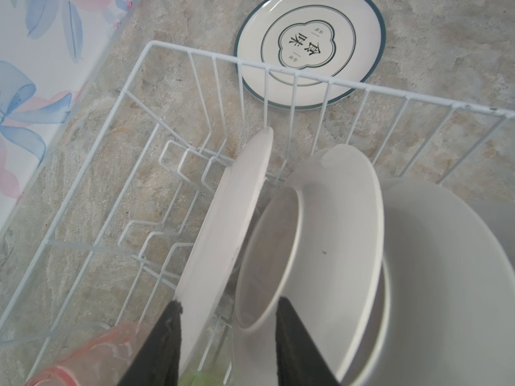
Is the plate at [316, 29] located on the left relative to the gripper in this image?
no
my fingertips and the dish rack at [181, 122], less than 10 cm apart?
no
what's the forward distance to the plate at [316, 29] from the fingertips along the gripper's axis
11.9 in along the approach axis.
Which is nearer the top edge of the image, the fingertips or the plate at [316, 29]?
The plate at [316, 29] is closer to the top edge than the fingertips.
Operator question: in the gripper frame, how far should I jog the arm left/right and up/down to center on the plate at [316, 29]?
You'd move 5.0 in right and 4.0 in up.
